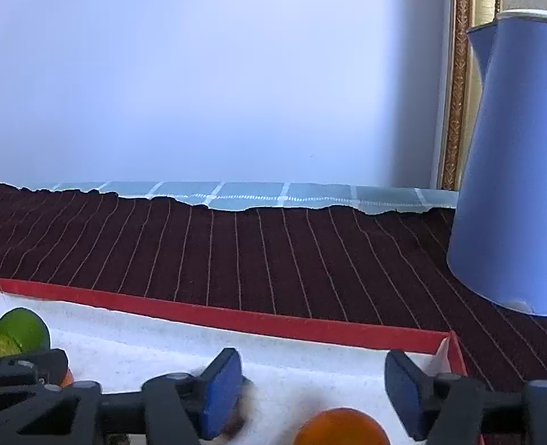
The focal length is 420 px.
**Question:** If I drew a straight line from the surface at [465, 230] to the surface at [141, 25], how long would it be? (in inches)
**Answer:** 29.3

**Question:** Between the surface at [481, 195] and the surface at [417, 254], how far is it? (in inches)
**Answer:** 3.5

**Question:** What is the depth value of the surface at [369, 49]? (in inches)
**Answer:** 27.4

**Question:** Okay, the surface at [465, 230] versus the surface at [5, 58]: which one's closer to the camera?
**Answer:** surface at [465, 230]

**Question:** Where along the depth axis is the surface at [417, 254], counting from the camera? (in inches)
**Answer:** 14.8

